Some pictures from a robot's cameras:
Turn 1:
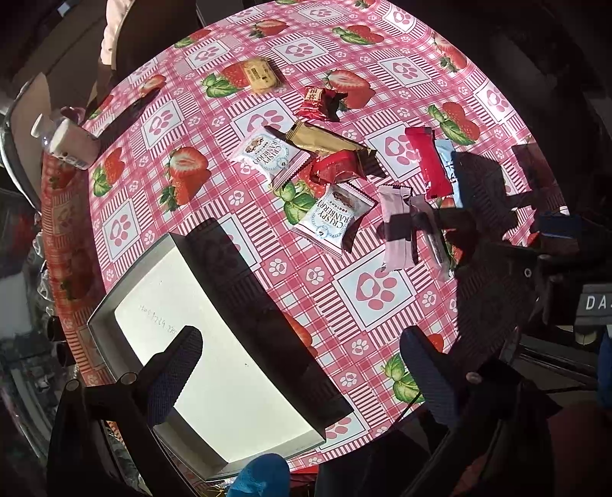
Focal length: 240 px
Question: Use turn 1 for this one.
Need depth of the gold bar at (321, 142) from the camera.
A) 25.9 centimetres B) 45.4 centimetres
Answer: A

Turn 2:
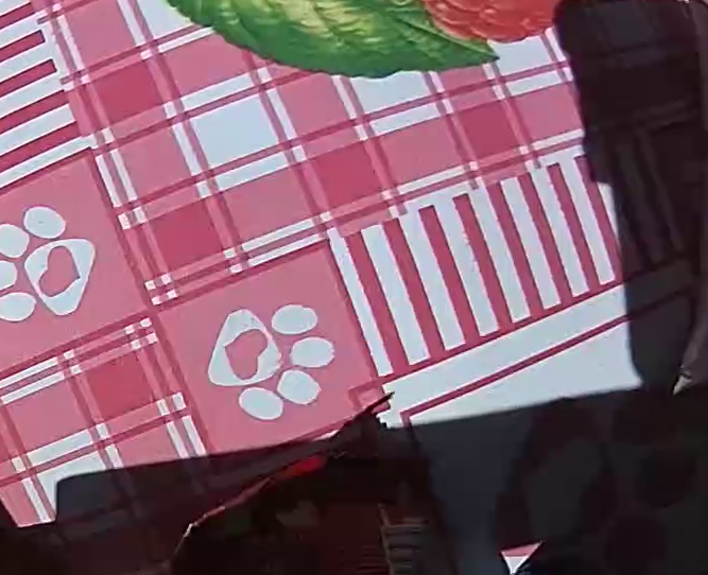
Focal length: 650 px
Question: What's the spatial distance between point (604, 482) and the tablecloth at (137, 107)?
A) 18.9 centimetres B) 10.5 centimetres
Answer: B

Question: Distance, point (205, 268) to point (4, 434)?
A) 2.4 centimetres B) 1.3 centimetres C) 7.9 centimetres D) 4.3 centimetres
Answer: D

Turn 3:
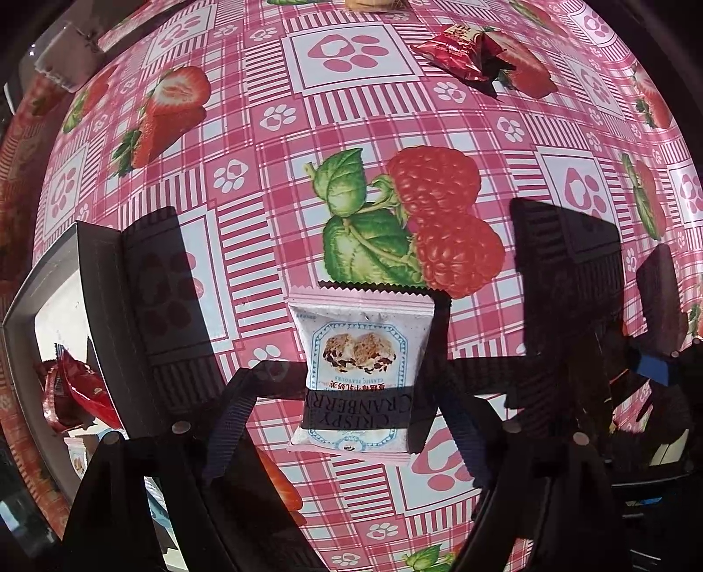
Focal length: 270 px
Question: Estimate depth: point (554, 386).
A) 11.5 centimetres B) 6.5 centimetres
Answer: A

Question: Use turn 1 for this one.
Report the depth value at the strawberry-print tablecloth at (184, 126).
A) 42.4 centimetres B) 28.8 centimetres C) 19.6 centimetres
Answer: B

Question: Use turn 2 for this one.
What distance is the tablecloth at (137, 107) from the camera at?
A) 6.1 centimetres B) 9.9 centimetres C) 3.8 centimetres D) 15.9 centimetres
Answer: B

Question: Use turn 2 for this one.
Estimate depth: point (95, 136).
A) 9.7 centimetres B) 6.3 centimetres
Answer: A

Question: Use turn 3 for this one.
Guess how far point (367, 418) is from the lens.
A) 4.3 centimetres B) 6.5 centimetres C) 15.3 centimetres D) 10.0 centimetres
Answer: D

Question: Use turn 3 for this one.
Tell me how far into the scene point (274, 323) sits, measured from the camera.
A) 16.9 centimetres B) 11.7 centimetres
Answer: B

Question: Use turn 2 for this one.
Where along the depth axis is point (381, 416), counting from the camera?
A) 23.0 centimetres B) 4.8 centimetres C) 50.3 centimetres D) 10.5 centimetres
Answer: D

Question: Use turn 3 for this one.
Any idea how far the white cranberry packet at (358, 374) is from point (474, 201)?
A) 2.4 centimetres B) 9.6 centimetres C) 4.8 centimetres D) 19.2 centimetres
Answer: B

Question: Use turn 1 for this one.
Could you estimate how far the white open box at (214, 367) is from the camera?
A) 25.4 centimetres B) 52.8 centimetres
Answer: A

